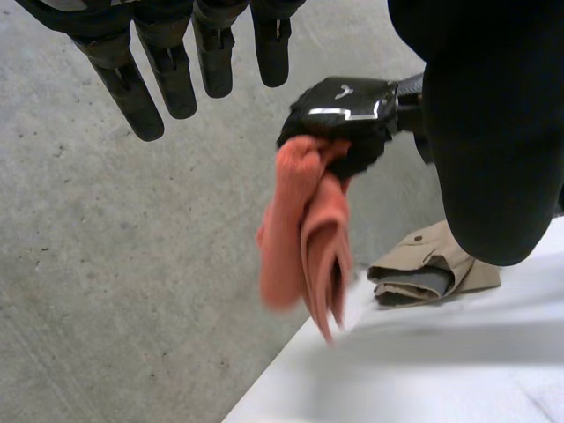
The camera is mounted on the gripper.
<question>Which is at a greater distance from the camera, the surface at 85,317 or the surface at 280,106? Use a full sentence.</question>
<answer>Of the surface at 85,317 and the surface at 280,106, the one sitting further away is the surface at 280,106.</answer>
<question>Report the point-to-point distance between the surface at 258,86 and the surface at 85,317. Answer in inches. Use a full sentence.</question>
<answer>The vector from the surface at 258,86 to the surface at 85,317 has a length of 29 in.</answer>
<question>Which sits closer to the camera, the surface at 426,367 or the surface at 258,86, in this frame? Use a full sentence.</question>
<answer>Of the two, the surface at 426,367 and the surface at 258,86, the one nearest the camera is the surface at 426,367.</answer>
<question>Estimate the distance from the camera to the surface at 360,277. Answer in inches. Use a full sentence.</question>
<answer>The range from the camera to the surface at 360,277 is 35 in.</answer>
